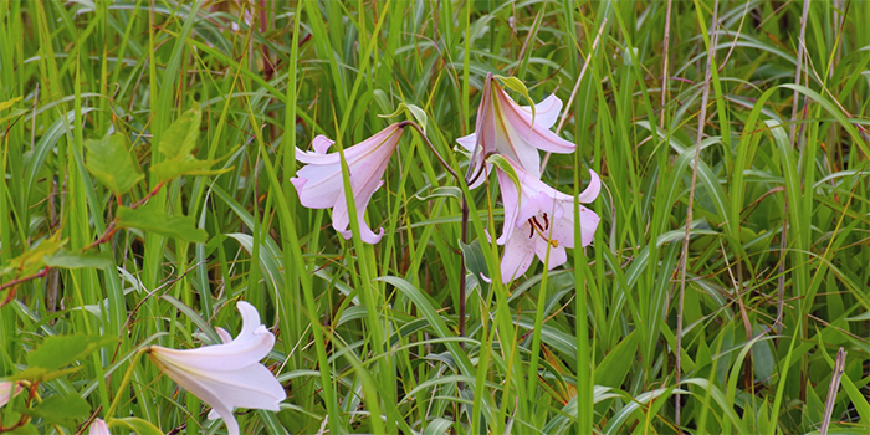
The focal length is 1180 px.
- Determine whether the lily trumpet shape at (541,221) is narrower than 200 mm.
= Yes
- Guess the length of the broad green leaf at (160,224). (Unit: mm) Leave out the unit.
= 67
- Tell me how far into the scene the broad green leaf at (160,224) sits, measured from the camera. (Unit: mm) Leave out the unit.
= 854
